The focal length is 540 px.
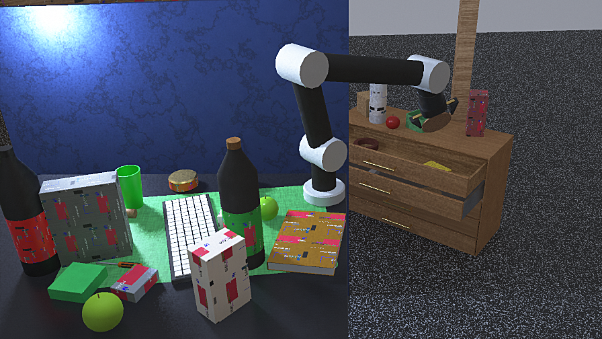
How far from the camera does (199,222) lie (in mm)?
1387

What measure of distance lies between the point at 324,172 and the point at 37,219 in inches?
27.51

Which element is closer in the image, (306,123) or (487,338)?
(306,123)

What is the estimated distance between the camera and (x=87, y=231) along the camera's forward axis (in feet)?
4.088

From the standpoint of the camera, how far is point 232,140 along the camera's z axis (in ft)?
3.691

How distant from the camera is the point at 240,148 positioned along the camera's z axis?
3.699 feet

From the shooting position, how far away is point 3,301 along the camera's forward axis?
1176 millimetres

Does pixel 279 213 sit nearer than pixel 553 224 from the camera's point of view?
Yes

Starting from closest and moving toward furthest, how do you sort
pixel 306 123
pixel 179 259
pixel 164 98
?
1. pixel 179 259
2. pixel 306 123
3. pixel 164 98

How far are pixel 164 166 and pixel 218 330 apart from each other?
0.922 metres

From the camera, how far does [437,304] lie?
203.2 centimetres

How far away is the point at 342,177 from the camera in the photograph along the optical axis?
160.1 cm

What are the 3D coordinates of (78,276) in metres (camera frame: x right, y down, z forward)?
(-0.497, 0.237, 1.196)

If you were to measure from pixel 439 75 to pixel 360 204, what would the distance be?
3.952 feet

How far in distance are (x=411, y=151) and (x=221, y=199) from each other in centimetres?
135.7

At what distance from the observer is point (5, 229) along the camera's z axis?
4.691 ft

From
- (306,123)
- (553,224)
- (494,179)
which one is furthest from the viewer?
(553,224)

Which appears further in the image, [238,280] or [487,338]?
[487,338]

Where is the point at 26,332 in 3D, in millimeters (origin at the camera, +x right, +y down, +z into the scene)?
(-557, 331, 1090)

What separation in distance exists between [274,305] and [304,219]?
0.295 m

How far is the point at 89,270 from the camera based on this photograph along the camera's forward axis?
1212 mm

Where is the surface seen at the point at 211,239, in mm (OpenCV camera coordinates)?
(-178, 139, 1075)

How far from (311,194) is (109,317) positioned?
615 millimetres
